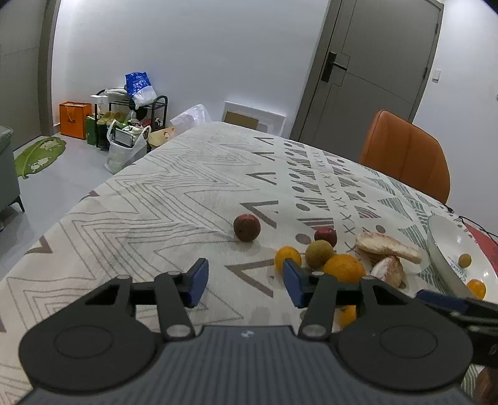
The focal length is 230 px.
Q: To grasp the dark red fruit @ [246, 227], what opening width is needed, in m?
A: 0.026 m
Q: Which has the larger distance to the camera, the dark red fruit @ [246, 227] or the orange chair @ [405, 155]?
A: the orange chair
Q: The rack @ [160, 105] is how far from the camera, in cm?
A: 158.3 cm
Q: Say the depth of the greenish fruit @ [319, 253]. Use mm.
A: 204 mm
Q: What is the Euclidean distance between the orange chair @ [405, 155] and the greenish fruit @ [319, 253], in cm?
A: 77.1 cm
